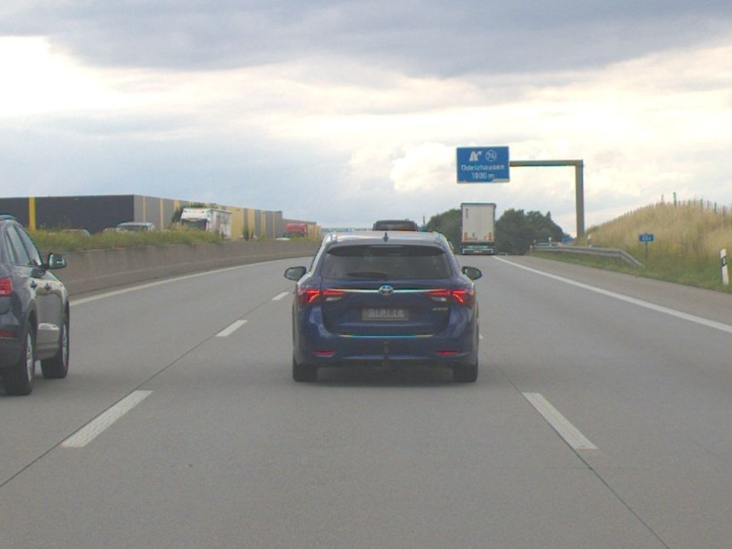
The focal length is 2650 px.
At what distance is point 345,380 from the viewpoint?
25.3 meters

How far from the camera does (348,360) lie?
74.9ft

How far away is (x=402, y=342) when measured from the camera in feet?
74.6

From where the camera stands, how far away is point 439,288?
22.9 metres

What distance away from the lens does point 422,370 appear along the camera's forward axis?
22.9m

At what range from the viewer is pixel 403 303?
2281cm

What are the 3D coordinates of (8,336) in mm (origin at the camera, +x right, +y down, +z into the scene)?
(-2782, 476, 20590)

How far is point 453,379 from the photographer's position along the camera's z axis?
25.4 meters

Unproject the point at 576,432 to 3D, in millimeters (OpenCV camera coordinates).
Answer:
(1531, 1142, 19224)

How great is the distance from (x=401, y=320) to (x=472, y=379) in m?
2.58

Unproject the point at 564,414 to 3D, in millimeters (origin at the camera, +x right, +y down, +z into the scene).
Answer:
(1577, 1102, 21029)

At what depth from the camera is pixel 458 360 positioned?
74.8 ft

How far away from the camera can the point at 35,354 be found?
22049 millimetres
